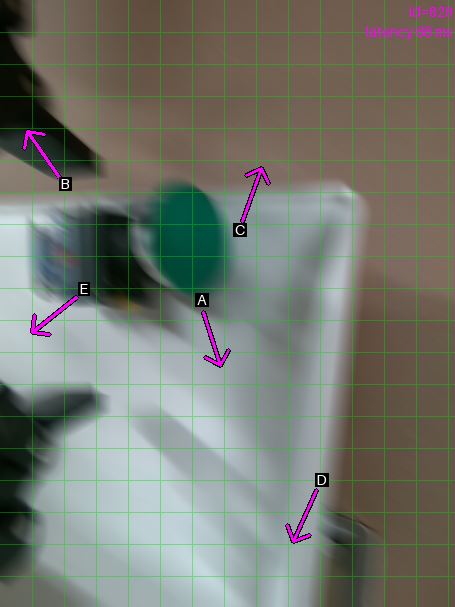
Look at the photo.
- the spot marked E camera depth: 21 cm
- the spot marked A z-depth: 15 cm
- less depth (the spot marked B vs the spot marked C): The spot marked B
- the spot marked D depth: 9 cm
